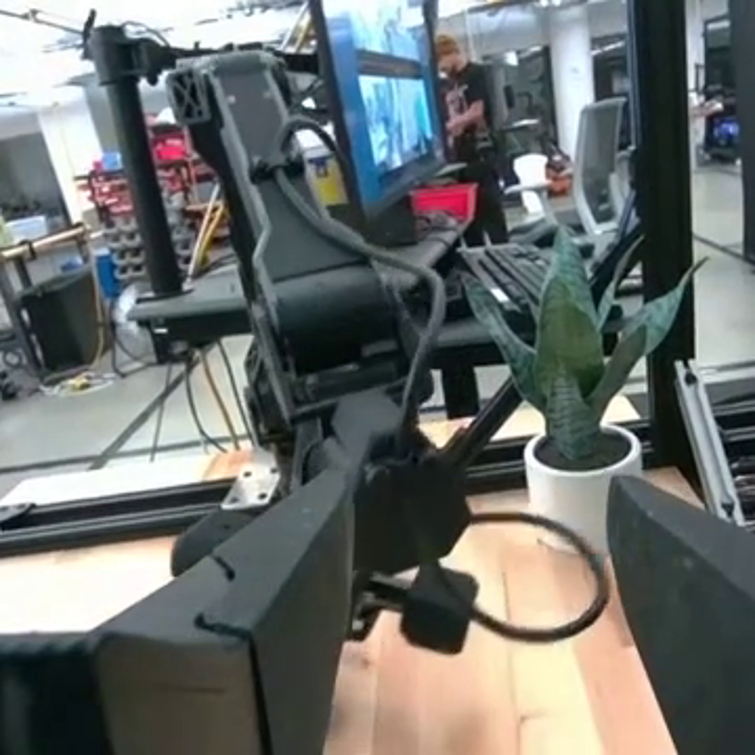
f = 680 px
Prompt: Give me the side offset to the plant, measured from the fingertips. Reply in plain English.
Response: 90 mm to the right to line up with the plant.

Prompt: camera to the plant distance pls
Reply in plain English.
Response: The camera is 485 mm from the plant.

